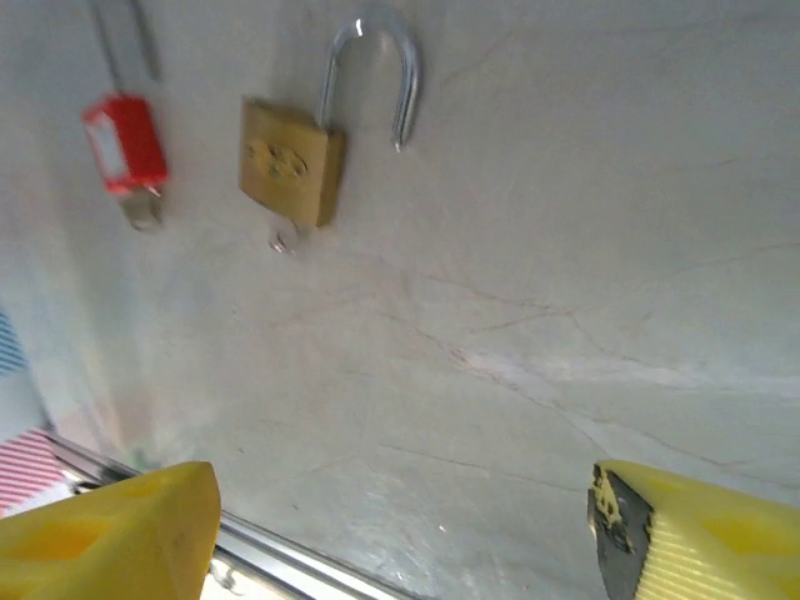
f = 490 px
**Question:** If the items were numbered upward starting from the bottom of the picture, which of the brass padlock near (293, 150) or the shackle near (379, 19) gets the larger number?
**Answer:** the shackle

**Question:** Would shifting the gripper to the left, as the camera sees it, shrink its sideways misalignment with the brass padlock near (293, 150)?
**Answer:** yes

